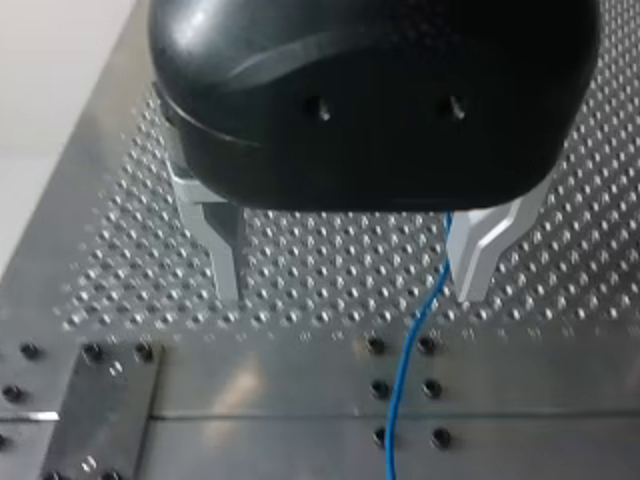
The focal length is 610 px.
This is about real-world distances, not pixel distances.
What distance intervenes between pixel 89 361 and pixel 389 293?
0.19m

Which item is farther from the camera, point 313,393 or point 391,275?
point 391,275

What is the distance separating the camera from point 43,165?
1.65 metres

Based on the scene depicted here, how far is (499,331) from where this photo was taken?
37.6 cm

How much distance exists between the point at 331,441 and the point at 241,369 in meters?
0.07

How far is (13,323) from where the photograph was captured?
38.7 cm

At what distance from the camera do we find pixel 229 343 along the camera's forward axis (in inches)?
14.69

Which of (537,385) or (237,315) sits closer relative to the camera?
(537,385)

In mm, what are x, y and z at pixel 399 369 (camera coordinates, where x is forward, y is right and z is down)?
(353, 46, 75)

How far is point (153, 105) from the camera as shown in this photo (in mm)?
575

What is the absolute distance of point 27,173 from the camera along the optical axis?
63.67 inches

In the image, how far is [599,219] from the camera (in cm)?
44.6

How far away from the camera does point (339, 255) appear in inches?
16.78

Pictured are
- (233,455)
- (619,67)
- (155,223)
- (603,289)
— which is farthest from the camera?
(619,67)

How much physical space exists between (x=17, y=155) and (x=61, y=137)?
15.2cm

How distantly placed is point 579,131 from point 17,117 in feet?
4.86

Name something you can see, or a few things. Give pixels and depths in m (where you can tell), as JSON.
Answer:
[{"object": "cable", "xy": [407, 347]}, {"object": "bolted bracket", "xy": [51, 385], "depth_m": 0.353}]

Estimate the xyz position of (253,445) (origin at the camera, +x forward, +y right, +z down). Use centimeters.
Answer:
(32.3, -3.6, 11.0)
